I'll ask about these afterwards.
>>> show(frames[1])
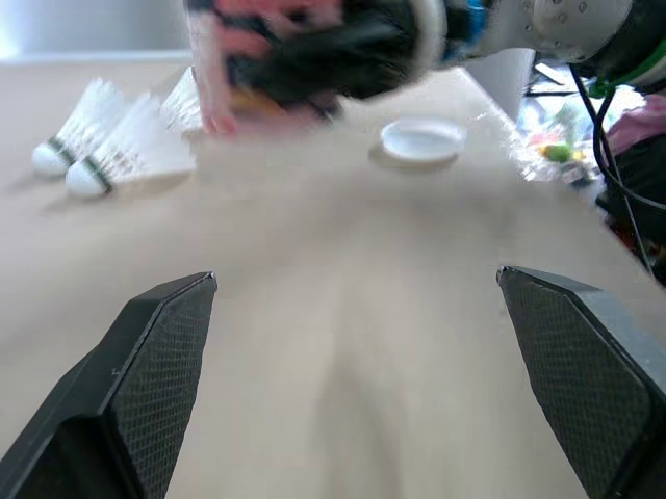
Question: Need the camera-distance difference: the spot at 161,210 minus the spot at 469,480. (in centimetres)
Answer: 14.3 cm

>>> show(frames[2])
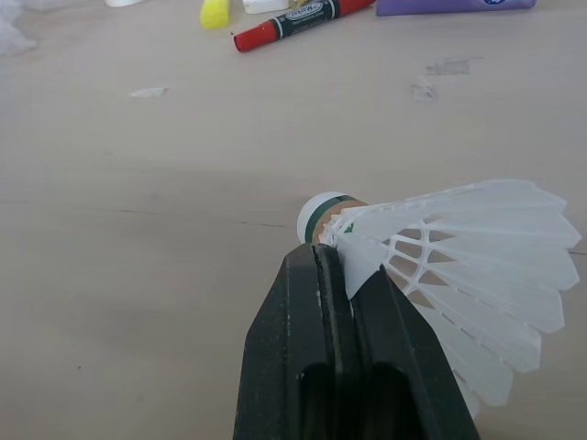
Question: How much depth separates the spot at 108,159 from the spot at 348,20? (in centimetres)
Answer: 10.6 cm

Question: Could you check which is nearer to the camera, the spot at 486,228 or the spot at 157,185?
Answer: The spot at 486,228

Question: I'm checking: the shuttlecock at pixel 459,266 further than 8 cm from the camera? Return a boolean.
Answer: True

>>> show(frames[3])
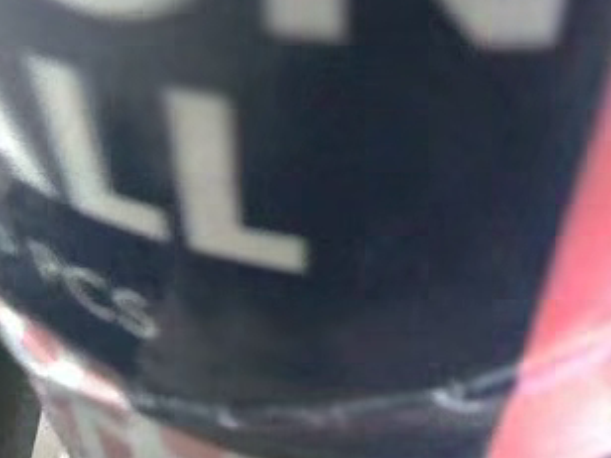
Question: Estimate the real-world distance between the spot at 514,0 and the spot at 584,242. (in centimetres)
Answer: 2.1 cm

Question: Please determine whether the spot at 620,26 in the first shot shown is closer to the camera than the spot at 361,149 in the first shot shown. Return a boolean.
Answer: True

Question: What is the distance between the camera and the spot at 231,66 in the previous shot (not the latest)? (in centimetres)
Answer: 27.6 cm

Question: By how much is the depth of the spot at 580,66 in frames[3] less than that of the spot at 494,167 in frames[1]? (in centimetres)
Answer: 25.9 cm

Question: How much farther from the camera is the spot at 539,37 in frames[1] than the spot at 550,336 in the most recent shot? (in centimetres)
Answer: 18.1 cm

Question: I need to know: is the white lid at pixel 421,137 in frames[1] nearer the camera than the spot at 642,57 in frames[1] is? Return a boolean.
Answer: False

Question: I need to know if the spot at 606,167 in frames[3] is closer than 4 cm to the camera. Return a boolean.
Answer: False

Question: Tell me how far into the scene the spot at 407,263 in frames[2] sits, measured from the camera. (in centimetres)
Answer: 11.4 cm

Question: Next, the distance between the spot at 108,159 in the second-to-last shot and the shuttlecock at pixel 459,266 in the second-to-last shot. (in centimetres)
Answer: 19.0 cm

